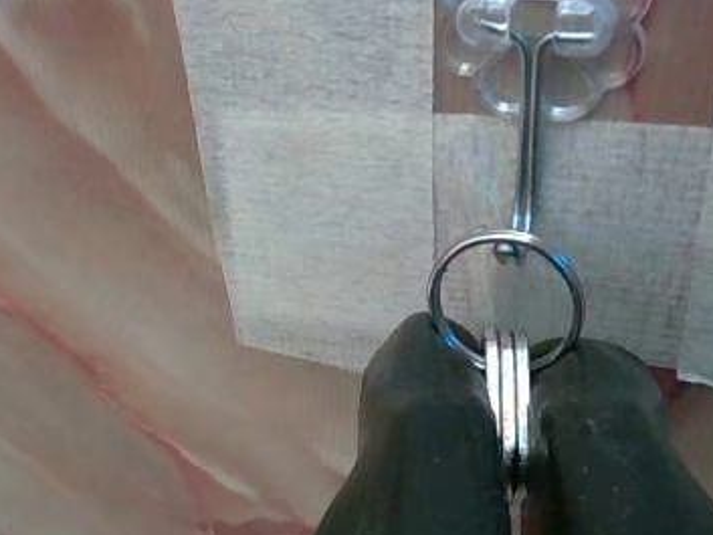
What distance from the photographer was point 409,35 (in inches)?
3.90

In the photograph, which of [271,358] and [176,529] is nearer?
[271,358]

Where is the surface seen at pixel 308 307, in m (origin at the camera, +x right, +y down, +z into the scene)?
(-0.007, 0.006, 0.130)

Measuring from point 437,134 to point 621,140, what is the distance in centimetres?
2.3

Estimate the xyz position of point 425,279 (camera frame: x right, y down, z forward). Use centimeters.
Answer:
(1.0, 0.2, 11.9)

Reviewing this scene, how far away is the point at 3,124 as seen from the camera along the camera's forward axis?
132mm

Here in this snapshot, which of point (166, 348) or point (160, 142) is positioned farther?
point (166, 348)

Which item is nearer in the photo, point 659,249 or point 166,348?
point 659,249

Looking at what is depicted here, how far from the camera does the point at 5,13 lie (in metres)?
0.120

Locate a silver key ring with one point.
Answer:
(507,299)

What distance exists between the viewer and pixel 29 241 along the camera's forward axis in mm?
146

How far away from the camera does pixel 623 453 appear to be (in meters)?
0.077

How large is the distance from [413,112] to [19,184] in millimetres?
70

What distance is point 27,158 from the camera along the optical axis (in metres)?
0.134

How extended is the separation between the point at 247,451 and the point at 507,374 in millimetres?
72

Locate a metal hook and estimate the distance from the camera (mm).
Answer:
[524,142], 101 mm

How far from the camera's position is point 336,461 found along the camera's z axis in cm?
15.1

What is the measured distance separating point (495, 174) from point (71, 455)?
0.124m

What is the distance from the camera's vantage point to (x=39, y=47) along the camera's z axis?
0.396 feet
